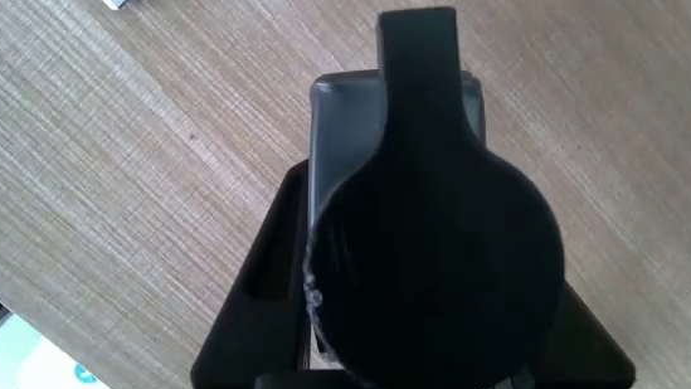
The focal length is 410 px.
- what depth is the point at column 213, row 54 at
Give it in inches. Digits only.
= 8.2
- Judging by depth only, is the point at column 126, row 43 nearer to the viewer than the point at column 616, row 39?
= yes
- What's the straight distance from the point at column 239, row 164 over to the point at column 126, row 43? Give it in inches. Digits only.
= 3.2
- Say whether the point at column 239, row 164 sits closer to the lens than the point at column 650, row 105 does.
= yes
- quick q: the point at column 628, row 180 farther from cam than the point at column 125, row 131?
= yes
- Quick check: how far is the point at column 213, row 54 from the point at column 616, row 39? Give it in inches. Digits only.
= 9.0
